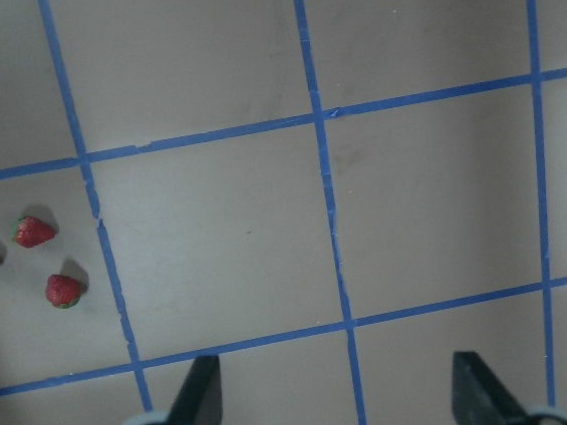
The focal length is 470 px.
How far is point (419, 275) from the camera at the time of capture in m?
0.528

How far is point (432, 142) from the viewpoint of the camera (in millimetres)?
493

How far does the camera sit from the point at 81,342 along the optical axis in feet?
1.725

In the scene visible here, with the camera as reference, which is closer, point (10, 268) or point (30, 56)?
point (30, 56)

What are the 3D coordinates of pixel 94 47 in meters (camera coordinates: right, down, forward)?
(-0.183, -0.161, 0.456)

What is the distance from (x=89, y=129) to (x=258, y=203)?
185mm

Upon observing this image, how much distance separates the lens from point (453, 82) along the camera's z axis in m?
0.480

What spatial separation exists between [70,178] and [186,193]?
0.117 metres

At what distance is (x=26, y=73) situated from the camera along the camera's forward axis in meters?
0.458

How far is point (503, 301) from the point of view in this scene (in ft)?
1.774

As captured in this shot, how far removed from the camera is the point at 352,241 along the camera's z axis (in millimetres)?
515

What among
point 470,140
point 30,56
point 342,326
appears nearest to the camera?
point 30,56

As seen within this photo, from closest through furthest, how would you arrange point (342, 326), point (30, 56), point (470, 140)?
point (30, 56), point (470, 140), point (342, 326)

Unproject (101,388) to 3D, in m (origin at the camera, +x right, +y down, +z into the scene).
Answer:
(-0.206, 0.200, 0.540)

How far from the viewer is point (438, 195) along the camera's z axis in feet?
1.664

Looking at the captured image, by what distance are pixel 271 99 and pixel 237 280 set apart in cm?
19.9

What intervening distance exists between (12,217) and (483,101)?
1.660 feet

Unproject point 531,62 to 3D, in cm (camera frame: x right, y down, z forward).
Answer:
(26.1, -15.8, 47.8)

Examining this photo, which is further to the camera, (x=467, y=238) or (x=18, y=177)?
(x=467, y=238)

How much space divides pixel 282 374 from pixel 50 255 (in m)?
0.288

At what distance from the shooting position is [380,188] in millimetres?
502

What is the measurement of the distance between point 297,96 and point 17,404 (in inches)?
18.31

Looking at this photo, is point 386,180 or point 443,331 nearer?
point 386,180
